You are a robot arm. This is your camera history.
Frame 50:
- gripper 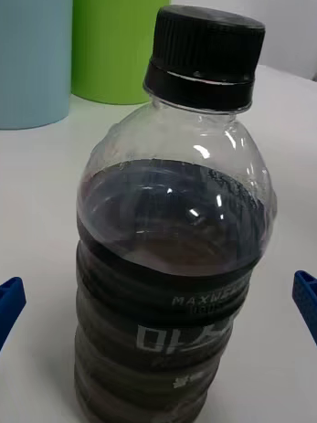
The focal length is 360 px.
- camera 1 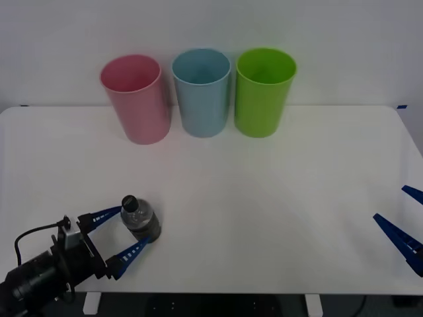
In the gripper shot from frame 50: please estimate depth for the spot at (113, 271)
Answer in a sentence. The camera sees the spot at (113, 271) at a depth of 11.2 cm.
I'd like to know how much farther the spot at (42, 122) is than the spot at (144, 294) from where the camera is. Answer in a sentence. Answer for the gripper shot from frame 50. The camera's distance to the spot at (42, 122) is greater than its distance to the spot at (144, 294) by 32.3 cm.
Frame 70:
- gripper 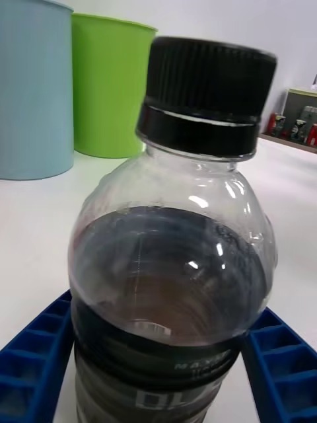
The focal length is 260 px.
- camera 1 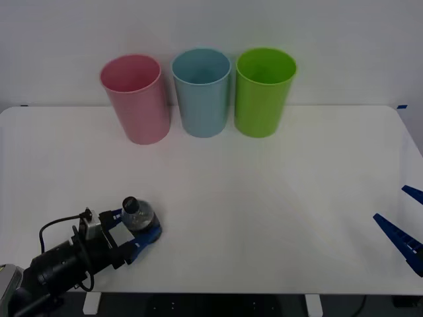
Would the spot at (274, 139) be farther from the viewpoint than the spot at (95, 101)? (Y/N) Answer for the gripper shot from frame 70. Y
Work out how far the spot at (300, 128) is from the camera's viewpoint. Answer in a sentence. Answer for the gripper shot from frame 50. The depth at the spot at (300, 128) is 54.0 cm.
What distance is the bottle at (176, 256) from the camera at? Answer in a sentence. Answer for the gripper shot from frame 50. The distance between the camera and the bottle at (176, 256) comes out to 10.2 cm.
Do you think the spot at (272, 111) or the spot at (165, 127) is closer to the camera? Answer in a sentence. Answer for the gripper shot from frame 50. Of the spot at (272, 111) and the spot at (165, 127), the camera is closer to the spot at (165, 127).
